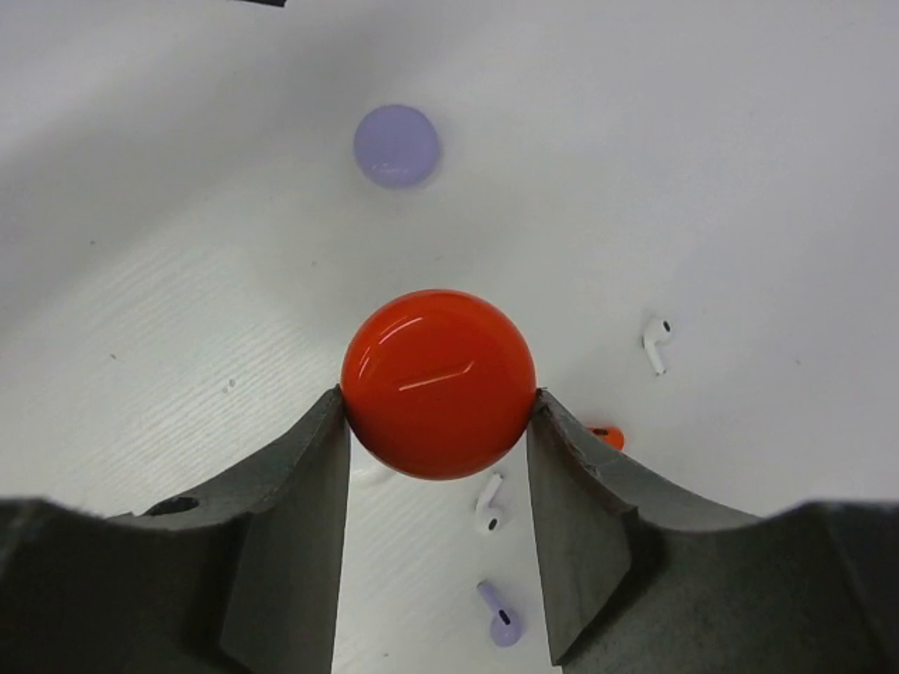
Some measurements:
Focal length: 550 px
When swapping the white earbud at pixel x=656, y=333 and the red disc at pixel x=438, y=382, which object travels toward the left of the frame: the red disc at pixel x=438, y=382 or the white earbud at pixel x=656, y=333?
A: the white earbud B: the red disc
Answer: A
Suppose a leash fixed at the camera lets a toy go as far as the red disc at pixel x=438, y=382 at most. Could the toy get to the white earbud at pixel x=656, y=333?
A: no B: yes
Answer: A
Told to pick the object farther right in the photo, which should the robot choose: the red disc at pixel x=438, y=382 or the white earbud at pixel x=656, y=333?
A: the red disc B: the white earbud
Answer: B
If this photo were flipped upside down, would the red disc at pixel x=438, y=382 appear above the purple disc at pixel x=395, y=143?
A: no B: yes
Answer: B
Under the rule 'ignore the red disc at pixel x=438, y=382 unless it is the farther of it and the white earbud at pixel x=656, y=333 from the lens', is the red disc at pixel x=438, y=382 ignored?
A: no B: yes
Answer: B
